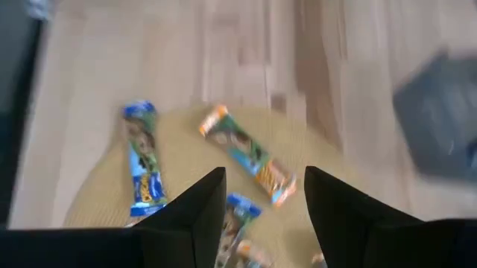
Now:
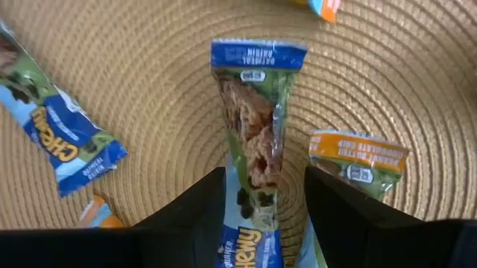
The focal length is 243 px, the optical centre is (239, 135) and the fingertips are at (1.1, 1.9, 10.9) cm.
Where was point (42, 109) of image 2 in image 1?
[149, 175]
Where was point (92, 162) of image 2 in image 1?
[152, 207]
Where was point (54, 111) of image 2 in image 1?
[153, 179]
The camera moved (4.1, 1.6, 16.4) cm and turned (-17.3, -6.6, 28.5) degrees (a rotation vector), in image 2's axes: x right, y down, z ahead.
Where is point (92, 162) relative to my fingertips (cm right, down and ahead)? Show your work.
Same point in image 1: (152, 207)
Lens distortion: small
Corrected for the turn = (152, 207) rotated by (17.3, 6.6, -28.5) degrees = (209, 157)
Shift in x = 209 − 92 = 117 px
Pixels from centre = 209 − 239 = -30 px
Depth = (focal length × move right − pixels from centre × move ahead) ÷ shift = (243 × 4.1 − (-30) × 16.4) ÷ 117 = (996.3 − (-492)) ÷ 117 = 1488.3 ÷ 117 = 12.7 cm
Right of the camera = (x − centre x) × depth ÷ focal length = (92 − 239) × 12.7 ÷ 243 = -7.7 cm
Down from the camera = (y − centre y) × depth ÷ focal length = (162 − 135) × 12.7 ÷ 243 = 1.4 cm
From the fingertips = (right, down, depth) − fingertips = (-7.7, 1.4, 12.7) − (1.1, 1.9, 10.9) = (-8.8, -0.5, 1.8) cm
Would closing now pinch that exact spot? no
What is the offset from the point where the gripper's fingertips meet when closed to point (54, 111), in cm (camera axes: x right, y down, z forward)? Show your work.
Same point in image 1: (153, 179)
Lens distortion: small
Corrected for the turn = (153, 179) rotated by (17.3, 6.6, -28.5) degrees = (196, 135)
Shift in x = 196 − 54 = 142 px
Pixels from centre = 196 − 239 = -43 px
Depth = (focal length × move right − pixels from centre × move ahead) ÷ shift = (243 × 4.1 − (-43) × 16.4) ÷ 142 = (996.3 − (-705.2)) ÷ 142 = 1701.5 ÷ 142 = 12.0 cm
Right of the camera ≈ -9.3 cm
Down from the camera ≈ -1.2 cm
From the fingertips = (right, down, depth) − fingertips = (-9.3, -1.2, 12.0) − (1.1, 1.9, 10.9) = (-10.4, -3.1, 1.1) cm
Would closing now pinch that exact spot? no
